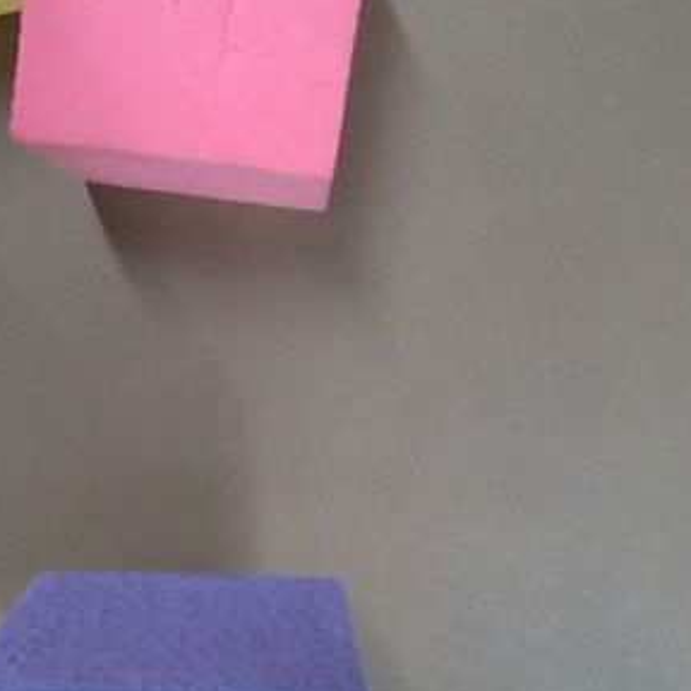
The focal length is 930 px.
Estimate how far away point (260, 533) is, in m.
0.239
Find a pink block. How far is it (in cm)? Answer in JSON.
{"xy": [188, 25], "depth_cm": 16.1}
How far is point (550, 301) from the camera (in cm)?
22.3
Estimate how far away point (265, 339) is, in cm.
23.0
